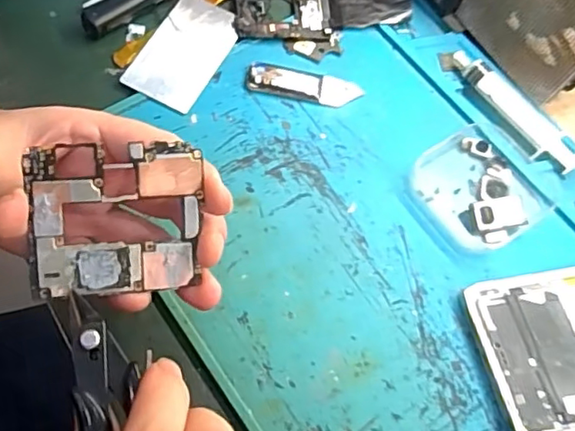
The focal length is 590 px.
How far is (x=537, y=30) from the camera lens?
0.351m

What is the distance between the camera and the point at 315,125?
0.349 m

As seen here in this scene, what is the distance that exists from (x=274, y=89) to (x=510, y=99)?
13.7cm

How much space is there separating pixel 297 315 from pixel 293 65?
0.509 ft

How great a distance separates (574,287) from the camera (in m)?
0.321

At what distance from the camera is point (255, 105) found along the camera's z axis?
34.7cm

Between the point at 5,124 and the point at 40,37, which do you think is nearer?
the point at 5,124

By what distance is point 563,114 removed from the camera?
387 mm

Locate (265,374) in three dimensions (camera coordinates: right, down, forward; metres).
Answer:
(-0.011, 0.076, 0.283)

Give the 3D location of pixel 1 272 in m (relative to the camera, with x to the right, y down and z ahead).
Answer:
(-0.532, 0.107, 1.029)

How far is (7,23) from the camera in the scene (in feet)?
1.140

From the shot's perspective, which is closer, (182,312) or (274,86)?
(182,312)

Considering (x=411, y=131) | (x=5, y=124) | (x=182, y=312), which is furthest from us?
(x=411, y=131)

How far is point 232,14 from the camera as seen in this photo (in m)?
0.368

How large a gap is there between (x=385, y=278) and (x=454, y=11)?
0.184 m

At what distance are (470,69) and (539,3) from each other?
0.156 feet

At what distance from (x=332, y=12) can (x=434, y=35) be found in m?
0.065

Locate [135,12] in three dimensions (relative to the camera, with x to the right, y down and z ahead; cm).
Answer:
(-9.5, -12.6, 35.6)

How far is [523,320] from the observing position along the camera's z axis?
1.020ft

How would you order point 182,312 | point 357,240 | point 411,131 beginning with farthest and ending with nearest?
point 411,131 > point 357,240 > point 182,312

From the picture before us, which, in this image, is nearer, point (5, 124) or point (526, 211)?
point (5, 124)

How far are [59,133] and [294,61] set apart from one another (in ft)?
0.553

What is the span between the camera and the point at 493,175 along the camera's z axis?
346 mm
